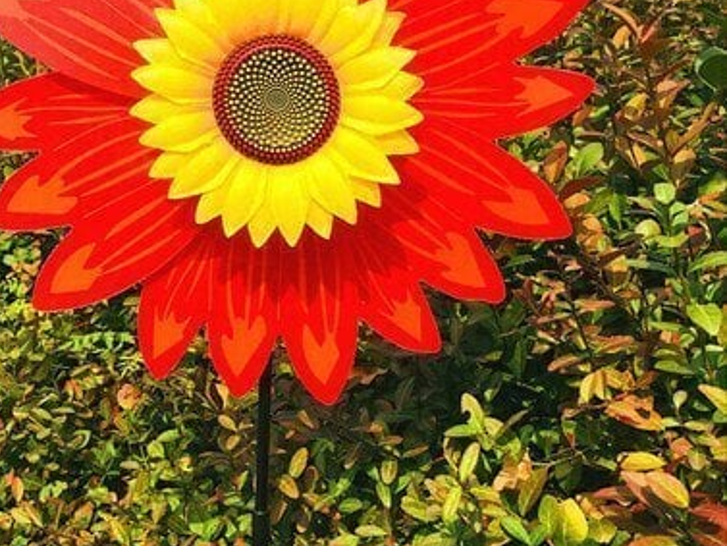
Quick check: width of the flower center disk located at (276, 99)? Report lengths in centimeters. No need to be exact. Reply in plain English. 7 centimetres or so.
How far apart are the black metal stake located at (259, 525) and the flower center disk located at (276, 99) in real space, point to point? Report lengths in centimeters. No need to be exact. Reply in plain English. That's roughly 27 centimetres.
